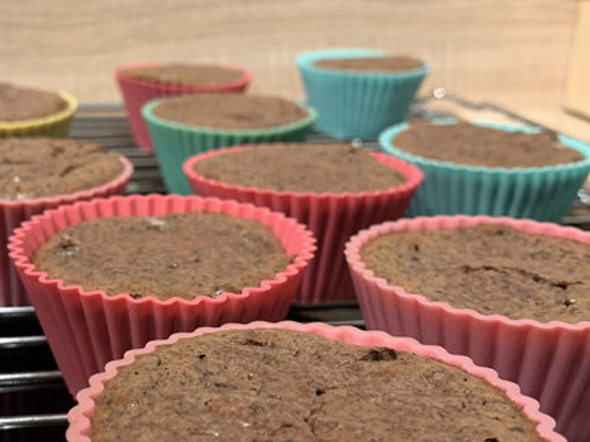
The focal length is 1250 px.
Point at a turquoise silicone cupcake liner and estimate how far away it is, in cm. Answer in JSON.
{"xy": [206, 140], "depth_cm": 43.1}
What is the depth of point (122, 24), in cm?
53.3
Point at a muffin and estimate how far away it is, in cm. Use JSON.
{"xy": [153, 271], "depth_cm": 30.6}
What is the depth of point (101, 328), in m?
0.298
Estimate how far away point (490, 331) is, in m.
0.282
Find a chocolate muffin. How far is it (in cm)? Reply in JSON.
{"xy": [164, 254], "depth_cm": 31.6}
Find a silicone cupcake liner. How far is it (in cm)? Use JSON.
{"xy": [146, 317], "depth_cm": 29.1}
